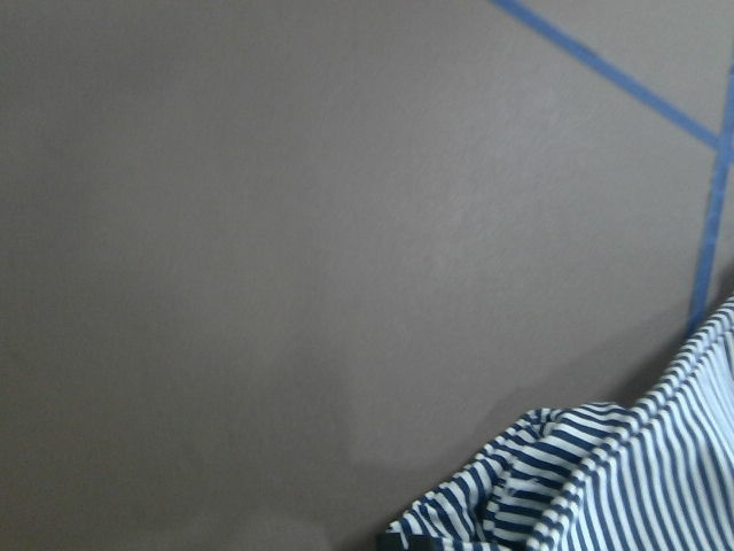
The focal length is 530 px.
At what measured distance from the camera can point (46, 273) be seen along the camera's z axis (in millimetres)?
171

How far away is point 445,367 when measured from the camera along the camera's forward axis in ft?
0.690

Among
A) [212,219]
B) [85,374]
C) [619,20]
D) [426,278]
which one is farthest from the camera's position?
[619,20]

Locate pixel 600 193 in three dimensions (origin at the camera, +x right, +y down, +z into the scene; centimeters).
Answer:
(11.1, -4.1, 25.4)

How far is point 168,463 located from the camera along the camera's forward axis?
17.2cm

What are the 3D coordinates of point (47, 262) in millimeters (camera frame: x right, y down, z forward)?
(-103, -5, 172)

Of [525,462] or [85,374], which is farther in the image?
[525,462]

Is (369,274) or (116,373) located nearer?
(116,373)

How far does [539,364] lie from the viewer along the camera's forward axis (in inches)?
8.83

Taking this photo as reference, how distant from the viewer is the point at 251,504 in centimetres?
17.7

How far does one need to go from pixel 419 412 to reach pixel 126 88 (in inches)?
6.32

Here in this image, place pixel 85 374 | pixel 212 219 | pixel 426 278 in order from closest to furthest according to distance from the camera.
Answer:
pixel 85 374 < pixel 212 219 < pixel 426 278

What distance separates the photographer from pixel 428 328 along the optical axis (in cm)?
21.1

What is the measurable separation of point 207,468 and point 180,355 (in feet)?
0.126

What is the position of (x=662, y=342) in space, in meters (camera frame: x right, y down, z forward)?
(0.137, 0.030, 0.248)

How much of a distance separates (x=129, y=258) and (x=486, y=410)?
0.474ft

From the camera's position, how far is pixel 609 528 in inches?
8.07

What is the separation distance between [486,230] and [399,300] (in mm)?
52

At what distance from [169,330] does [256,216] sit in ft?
0.168

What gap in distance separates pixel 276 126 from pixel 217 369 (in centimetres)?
9.5

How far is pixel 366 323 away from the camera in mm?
204

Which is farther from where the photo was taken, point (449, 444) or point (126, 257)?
point (449, 444)

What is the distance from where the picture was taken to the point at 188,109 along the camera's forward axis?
0.651 feet
